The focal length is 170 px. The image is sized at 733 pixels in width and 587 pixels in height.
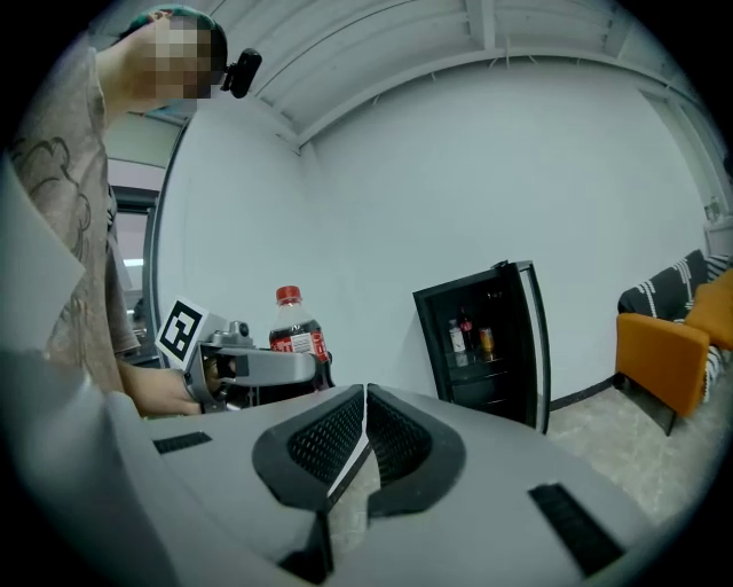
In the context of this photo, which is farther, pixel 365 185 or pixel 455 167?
pixel 365 185

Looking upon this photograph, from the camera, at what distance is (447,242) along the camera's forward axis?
995 mm

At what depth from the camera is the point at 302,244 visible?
112.5 centimetres

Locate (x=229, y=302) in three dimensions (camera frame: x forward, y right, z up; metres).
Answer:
(0.634, -0.591, -0.033)

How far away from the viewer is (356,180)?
3.906 ft

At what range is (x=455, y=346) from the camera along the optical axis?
0.85 metres

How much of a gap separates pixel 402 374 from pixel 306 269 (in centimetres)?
97.4

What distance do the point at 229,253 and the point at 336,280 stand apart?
73.7 cm

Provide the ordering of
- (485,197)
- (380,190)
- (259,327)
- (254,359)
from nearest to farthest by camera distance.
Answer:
(254,359), (259,327), (485,197), (380,190)

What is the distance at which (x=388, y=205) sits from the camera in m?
1.12

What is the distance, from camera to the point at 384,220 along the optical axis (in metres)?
1.14

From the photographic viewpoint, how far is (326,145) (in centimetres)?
128.4

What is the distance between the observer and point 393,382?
1173 millimetres

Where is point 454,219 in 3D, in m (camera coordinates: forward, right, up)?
(0.968, 0.547, 0.469)

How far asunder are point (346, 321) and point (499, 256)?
1.12m

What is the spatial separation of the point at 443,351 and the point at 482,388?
28.2 centimetres

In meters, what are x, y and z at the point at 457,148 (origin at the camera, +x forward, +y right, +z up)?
(0.898, 0.623, 1.001)

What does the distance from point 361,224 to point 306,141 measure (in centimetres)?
109.9

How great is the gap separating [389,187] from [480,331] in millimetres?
1080

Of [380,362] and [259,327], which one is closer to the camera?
[259,327]

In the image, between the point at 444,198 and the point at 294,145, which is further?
the point at 294,145

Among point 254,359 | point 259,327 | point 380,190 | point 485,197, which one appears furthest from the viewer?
point 380,190

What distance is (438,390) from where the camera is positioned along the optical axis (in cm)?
66.6
